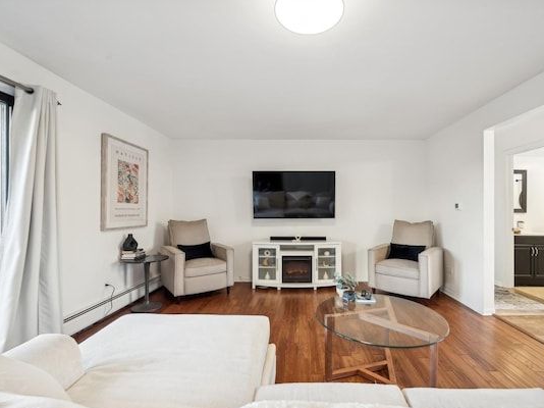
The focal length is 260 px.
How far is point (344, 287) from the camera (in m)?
2.199
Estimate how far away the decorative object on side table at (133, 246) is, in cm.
297.3
